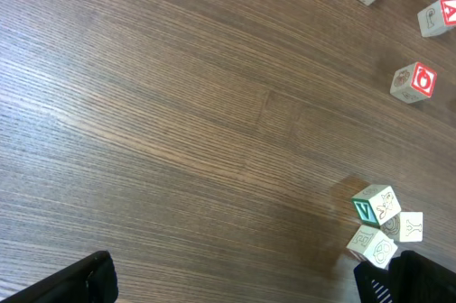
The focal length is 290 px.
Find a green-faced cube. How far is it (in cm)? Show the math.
Location: (376, 202)
Opposite edges: (359, 213), (395, 195)
Span in pixels = √((395 − 359)² + (213 − 195)²) = 40 px
Actual span ≈ 4.0 cm
Distance from the camera = focal length × actual span ÷ span in pixels = 290 × 4.0 ÷ 40 = 29.0 cm
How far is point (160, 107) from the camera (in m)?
0.25
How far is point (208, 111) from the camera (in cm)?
26.7
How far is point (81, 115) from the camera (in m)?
0.24
